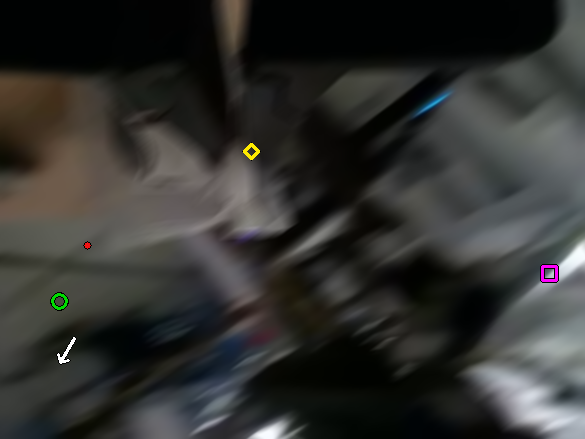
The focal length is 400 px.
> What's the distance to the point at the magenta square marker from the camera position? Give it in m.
Close to 4.09 meters.
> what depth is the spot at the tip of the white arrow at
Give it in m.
I'd say 3.69 meters.
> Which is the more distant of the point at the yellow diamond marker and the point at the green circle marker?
The point at the green circle marker, I'd say.
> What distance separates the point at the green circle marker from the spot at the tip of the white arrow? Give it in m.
It's about 1.09 meters.
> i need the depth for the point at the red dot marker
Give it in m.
Its depth is about 2.53 meters.
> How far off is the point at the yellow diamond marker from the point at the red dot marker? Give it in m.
My estimate is 2.79 meters.
